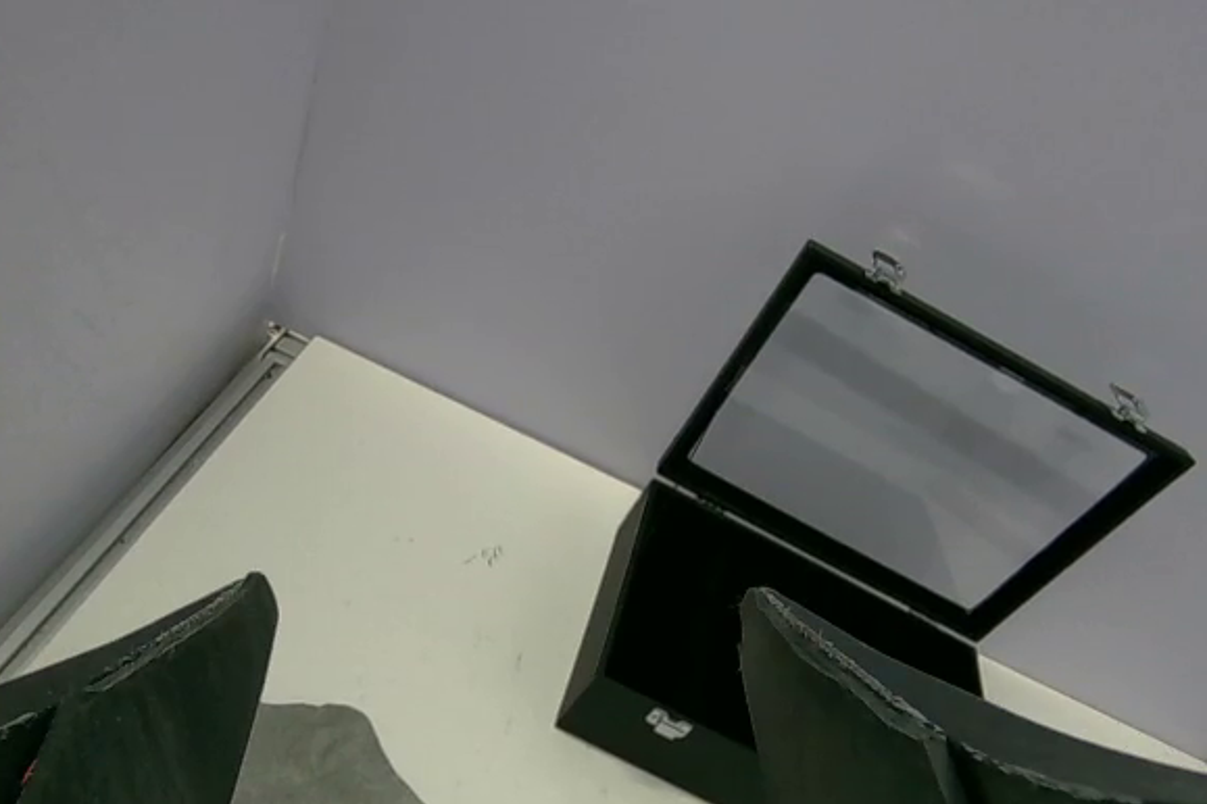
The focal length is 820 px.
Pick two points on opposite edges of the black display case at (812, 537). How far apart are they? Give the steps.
Physical size ≈ 36.2 cm
Edge pixels: (672, 443), (976, 648)
Size in the image = sqrt((976 - 672)^2 + (648 - 443)^2) = 367 px
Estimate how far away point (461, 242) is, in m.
0.733
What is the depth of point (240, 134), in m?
0.584
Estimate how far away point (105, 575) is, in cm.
57.0
